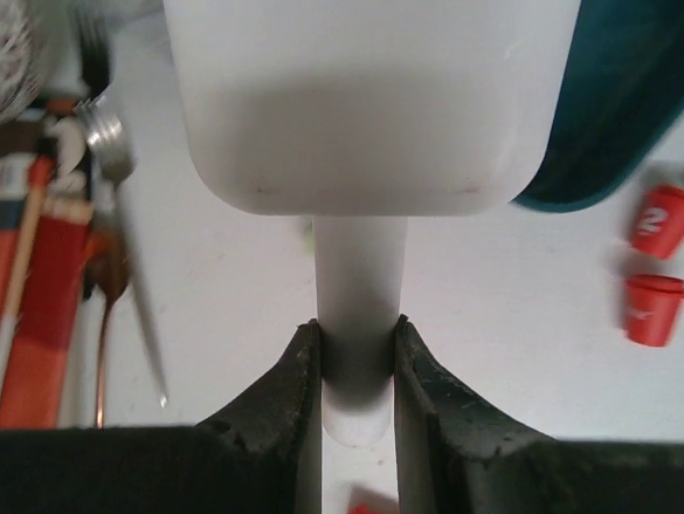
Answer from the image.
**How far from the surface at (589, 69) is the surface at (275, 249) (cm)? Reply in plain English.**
The distance from the surface at (275, 249) to the surface at (589, 69) is 24.7 centimetres.

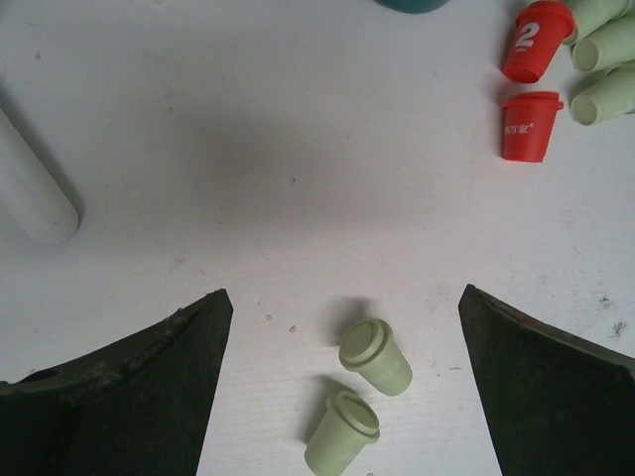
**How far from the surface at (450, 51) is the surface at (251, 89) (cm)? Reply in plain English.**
The distance from the surface at (251, 89) to the surface at (450, 51) is 13.8 centimetres.

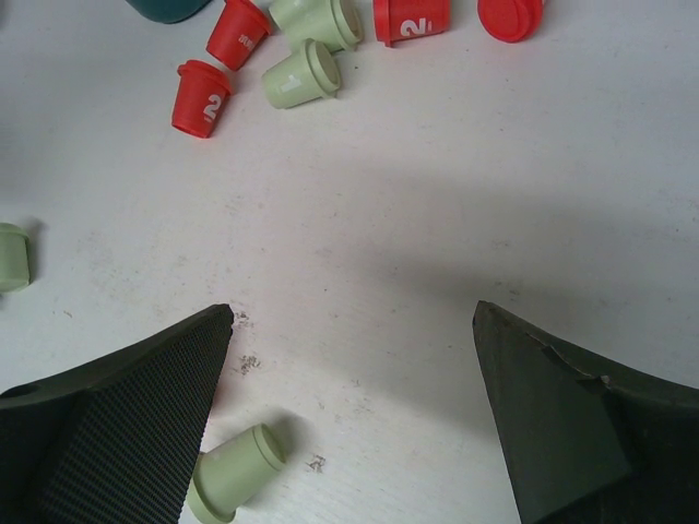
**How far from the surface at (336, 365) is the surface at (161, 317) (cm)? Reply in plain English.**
The distance from the surface at (161, 317) to the surface at (336, 365) is 12.1 centimetres.

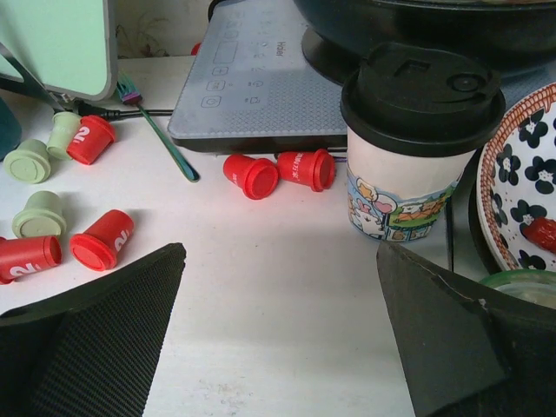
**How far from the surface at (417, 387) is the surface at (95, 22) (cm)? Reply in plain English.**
The distance from the surface at (95, 22) to the surface at (417, 387) is 35.8 centimetres.

